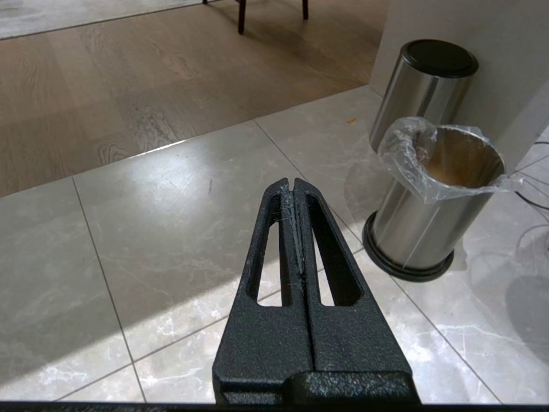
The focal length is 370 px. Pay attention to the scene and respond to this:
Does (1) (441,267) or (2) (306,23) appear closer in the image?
(1) (441,267)

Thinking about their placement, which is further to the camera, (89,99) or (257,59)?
(257,59)

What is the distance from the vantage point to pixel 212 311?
839mm

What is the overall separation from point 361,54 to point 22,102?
1432mm

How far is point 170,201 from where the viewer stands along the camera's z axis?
1053mm

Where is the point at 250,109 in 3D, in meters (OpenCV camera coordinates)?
(-0.092, -0.360, 1.391)

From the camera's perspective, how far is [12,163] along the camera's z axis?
112.1 cm

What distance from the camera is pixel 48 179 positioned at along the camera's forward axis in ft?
3.55

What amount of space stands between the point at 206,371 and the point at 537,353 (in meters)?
0.72

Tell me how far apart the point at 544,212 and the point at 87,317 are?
1263mm

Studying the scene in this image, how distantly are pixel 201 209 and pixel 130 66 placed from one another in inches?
35.30

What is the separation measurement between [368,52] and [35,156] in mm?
1449

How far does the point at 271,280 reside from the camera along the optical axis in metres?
0.88

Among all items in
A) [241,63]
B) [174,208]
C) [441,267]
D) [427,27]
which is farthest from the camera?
[241,63]

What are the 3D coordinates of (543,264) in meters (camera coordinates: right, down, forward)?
(0.698, 0.153, 0.986)

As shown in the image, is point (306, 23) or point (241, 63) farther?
point (306, 23)

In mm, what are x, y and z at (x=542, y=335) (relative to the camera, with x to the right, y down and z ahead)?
(606, 294, 857)

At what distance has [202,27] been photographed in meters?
1.86

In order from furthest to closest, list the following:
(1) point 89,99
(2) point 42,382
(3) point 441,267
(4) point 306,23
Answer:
(4) point 306,23
(1) point 89,99
(3) point 441,267
(2) point 42,382

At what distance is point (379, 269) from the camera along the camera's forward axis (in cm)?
94.9

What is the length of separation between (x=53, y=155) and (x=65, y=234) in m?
0.35

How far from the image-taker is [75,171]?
111.3cm

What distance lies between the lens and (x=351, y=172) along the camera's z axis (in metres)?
1.18
